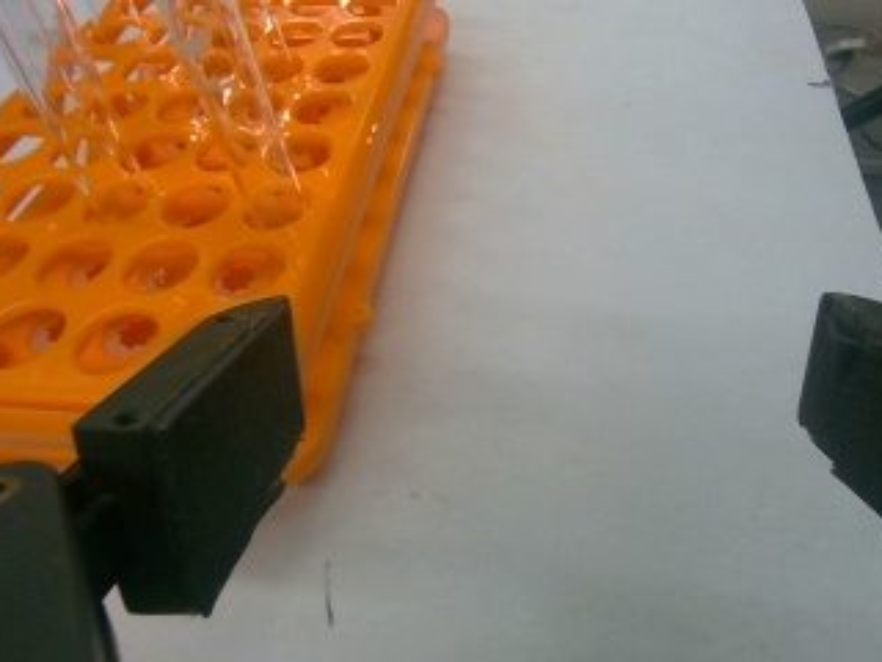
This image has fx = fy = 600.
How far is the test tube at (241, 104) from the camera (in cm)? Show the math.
Real size ≈ 1.5 cm
Opposite edges: (209, 118), (267, 94)
Apparent size = √((267 − 209)² + (118 − 94)²) = 63 px
Depth = focal length × real size / apparent size = 600 × 1.5 / 63 = 14.3 cm
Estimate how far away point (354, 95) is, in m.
0.189
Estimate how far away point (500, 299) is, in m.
0.201
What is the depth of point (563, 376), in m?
0.182
